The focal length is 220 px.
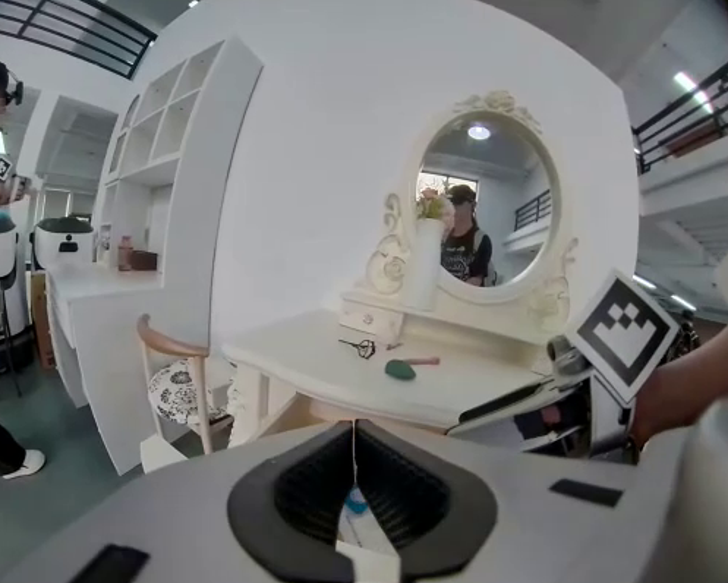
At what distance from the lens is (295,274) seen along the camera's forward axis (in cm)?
78.4

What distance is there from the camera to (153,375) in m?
0.57

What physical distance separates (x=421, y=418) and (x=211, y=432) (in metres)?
0.65

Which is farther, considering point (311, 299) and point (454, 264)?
point (311, 299)

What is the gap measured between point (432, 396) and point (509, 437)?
0.19 meters

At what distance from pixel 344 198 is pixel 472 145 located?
0.46 meters

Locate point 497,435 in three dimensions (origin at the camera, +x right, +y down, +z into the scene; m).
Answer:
(0.101, 0.104, 0.129)

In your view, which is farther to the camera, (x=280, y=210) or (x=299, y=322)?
(x=280, y=210)

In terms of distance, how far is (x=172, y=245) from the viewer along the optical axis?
2.179ft

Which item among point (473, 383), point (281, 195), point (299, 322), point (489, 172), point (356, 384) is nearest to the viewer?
point (356, 384)

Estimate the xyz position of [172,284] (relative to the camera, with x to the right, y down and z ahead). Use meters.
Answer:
(-0.738, -0.046, 0.690)

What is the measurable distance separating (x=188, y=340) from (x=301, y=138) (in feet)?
3.14

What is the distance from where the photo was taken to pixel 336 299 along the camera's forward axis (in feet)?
2.45

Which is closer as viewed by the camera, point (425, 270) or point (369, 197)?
point (425, 270)

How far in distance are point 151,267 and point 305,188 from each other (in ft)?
3.23

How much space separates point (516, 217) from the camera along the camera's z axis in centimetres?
63.0

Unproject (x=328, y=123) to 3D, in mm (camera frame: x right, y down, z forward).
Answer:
(-123, -631, 730)

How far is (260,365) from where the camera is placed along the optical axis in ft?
1.06

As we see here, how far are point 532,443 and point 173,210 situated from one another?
1.05 m

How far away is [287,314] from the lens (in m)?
0.80

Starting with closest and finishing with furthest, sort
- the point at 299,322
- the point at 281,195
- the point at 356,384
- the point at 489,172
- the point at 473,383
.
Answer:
1. the point at 356,384
2. the point at 473,383
3. the point at 299,322
4. the point at 489,172
5. the point at 281,195

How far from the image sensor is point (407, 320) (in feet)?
2.20

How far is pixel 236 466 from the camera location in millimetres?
58
